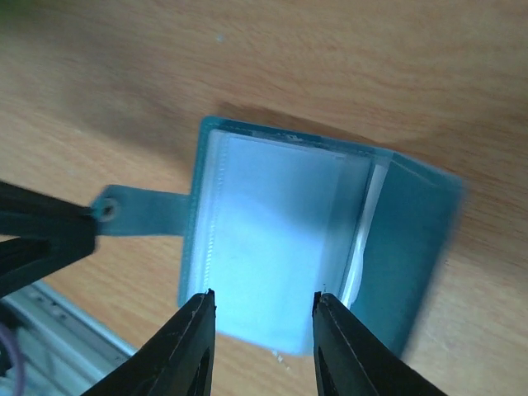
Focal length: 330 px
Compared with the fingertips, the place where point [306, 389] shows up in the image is lower.
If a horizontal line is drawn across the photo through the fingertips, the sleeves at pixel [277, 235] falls above it.
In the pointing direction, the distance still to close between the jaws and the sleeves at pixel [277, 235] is 5 cm.
